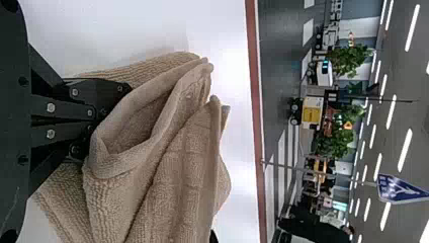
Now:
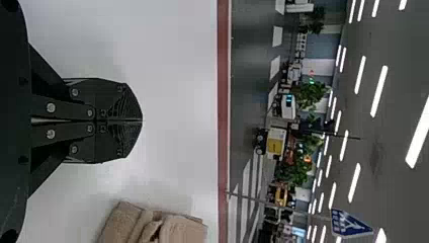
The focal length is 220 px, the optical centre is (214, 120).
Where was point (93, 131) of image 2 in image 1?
moved
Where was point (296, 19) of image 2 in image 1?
out of view
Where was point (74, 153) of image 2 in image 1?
on the gripper
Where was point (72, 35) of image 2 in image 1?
out of view
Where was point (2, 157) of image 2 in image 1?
on the gripper
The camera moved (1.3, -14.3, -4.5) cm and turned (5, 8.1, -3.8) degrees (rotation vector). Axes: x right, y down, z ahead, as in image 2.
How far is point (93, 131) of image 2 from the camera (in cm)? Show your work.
In image 1: it moved, so can't triangulate
Depth by eye ≈ 16.5 cm
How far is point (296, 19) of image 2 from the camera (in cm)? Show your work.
In image 1: out of view, so can't triangulate
Depth by eye ≈ 773.8 cm
